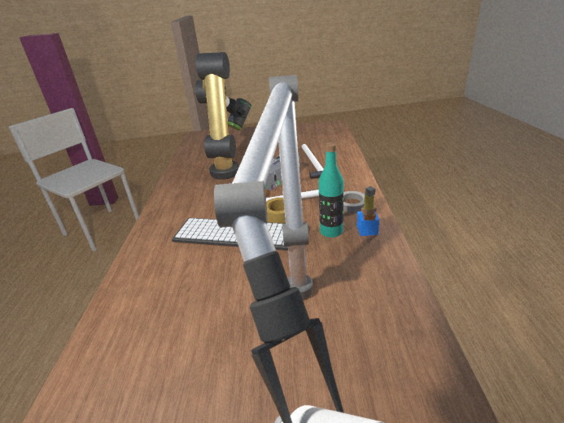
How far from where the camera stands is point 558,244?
90.45 inches

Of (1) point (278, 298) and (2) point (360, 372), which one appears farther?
(2) point (360, 372)

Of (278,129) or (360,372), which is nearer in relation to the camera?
(278,129)

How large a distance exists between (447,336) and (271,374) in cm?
57.4

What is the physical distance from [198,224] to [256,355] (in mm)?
902

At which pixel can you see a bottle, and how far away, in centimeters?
(330, 195), 110.0 centimeters

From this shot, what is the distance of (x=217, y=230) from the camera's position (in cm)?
123.5

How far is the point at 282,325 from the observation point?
0.421m

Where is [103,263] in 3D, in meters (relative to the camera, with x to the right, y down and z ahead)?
(-1.191, 0.346, 2.509)

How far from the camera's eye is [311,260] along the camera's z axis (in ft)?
3.585

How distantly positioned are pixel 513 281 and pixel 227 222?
2.157 m

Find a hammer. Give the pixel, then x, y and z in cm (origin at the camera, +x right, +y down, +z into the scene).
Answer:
[313,162], at (14.0, -21.6, 162.4)

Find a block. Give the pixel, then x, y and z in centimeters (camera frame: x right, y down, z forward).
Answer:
[367,225], at (26.8, 4.5, 115.5)

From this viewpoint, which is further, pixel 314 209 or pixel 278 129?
pixel 314 209

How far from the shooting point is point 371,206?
3.695 feet

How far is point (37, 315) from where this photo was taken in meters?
2.147

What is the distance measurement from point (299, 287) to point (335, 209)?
0.292m

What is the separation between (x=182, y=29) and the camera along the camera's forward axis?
2.371 metres

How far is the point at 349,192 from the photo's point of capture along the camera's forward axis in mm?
1369

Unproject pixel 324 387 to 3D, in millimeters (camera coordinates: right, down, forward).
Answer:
(86, 360, 751)
